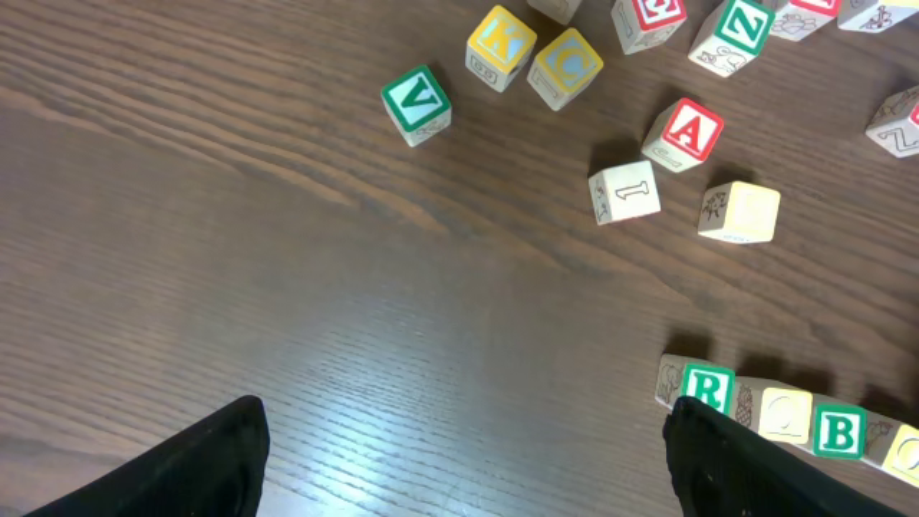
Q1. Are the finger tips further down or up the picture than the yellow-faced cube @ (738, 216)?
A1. Down.

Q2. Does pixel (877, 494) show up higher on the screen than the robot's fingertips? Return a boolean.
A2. False.

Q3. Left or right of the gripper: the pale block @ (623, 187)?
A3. Right.

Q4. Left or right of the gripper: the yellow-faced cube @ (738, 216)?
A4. Right.

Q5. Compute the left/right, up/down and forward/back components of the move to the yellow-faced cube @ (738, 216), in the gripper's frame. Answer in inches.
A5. 6.3 inches right, 0.9 inches down, 7.1 inches forward.

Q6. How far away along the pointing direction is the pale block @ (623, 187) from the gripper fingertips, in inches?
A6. 7.3 inches.

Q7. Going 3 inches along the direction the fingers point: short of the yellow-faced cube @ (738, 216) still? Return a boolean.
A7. True

